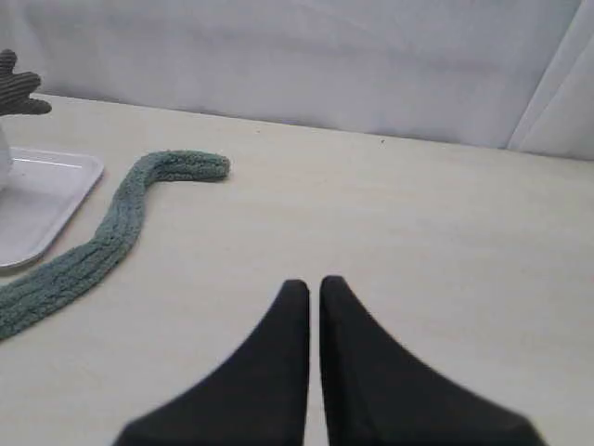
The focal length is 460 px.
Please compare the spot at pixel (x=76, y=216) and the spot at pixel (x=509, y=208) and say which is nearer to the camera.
The spot at pixel (x=76, y=216).
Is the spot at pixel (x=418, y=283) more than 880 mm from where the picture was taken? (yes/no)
No.
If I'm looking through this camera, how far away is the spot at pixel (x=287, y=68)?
656 mm.
